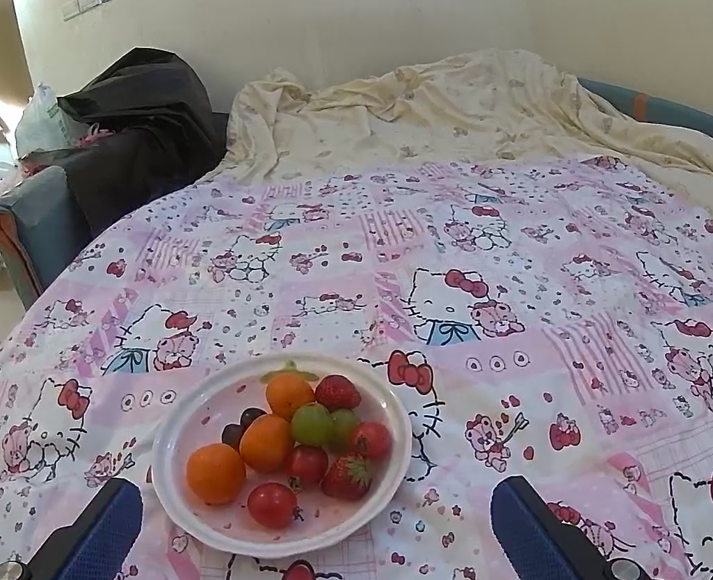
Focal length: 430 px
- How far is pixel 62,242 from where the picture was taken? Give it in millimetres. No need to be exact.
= 572
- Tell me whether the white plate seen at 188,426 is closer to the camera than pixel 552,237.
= yep
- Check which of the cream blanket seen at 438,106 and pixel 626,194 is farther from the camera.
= cream blanket seen at 438,106
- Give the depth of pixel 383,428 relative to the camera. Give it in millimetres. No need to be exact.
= 299
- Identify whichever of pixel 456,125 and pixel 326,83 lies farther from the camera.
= pixel 326,83
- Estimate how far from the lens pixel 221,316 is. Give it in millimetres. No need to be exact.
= 462
